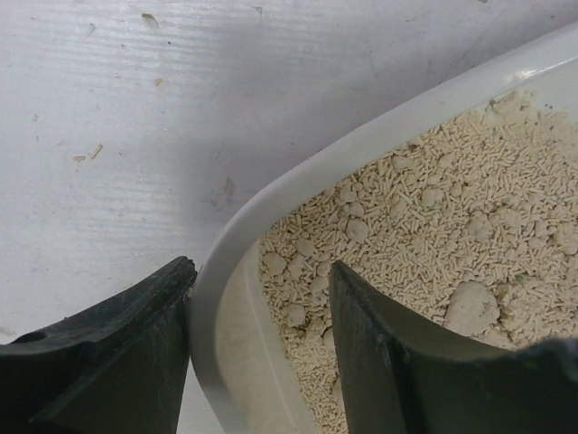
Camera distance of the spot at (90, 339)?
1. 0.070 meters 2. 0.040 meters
1

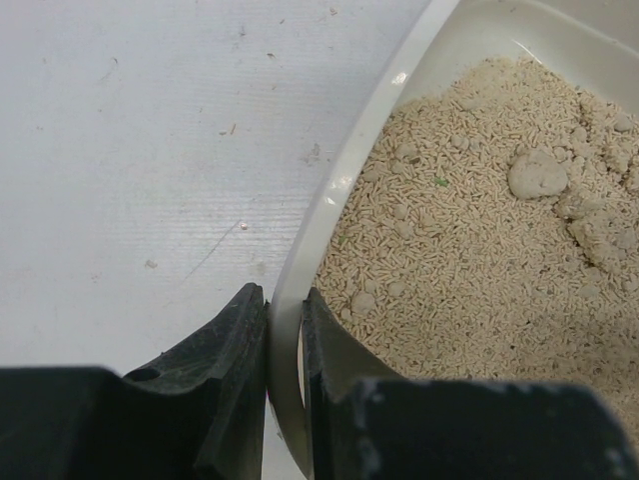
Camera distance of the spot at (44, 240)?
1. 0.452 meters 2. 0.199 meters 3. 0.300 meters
3

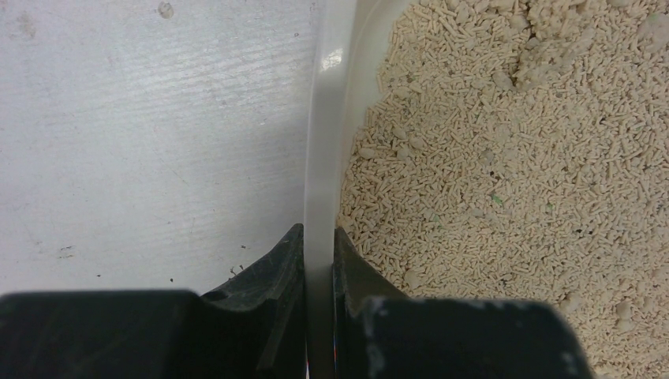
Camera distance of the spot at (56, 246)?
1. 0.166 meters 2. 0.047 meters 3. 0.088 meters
1

